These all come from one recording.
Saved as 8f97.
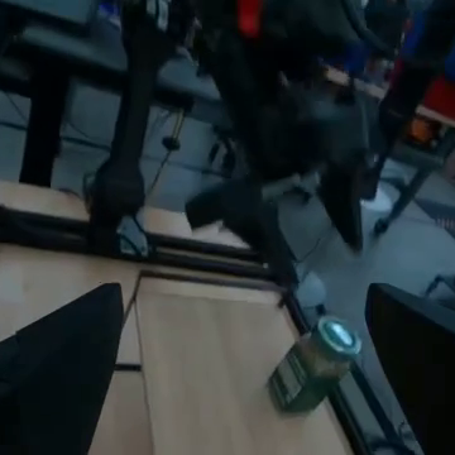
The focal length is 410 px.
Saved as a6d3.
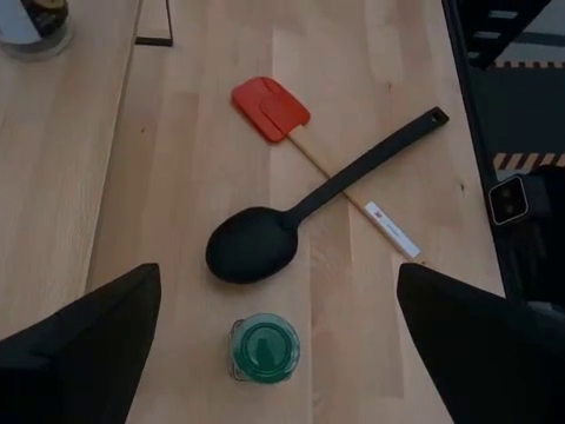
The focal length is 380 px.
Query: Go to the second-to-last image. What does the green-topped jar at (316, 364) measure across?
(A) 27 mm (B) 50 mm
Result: B
